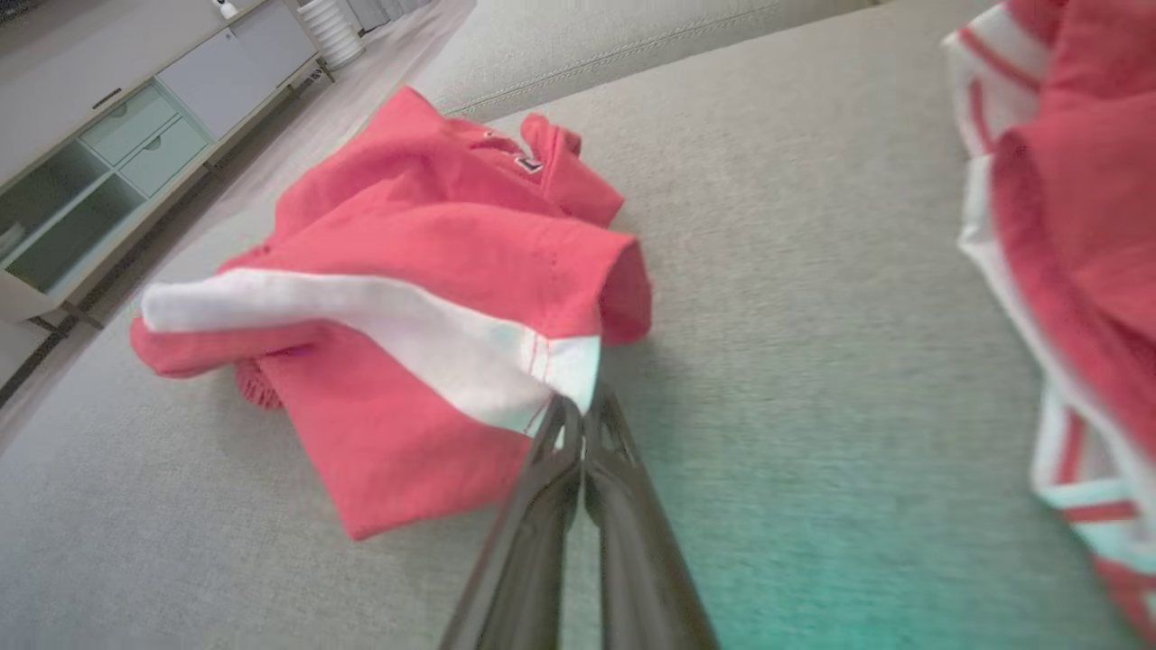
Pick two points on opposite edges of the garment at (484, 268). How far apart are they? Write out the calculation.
Physical span ≈ 12.9 cm
Opposite edges: (291, 418), (599, 179)
Span in the image = √((599 - 291)² + (418 - 179)²) = 390 px
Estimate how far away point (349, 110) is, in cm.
210.3
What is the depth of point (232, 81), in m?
2.106
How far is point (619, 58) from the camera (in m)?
0.453
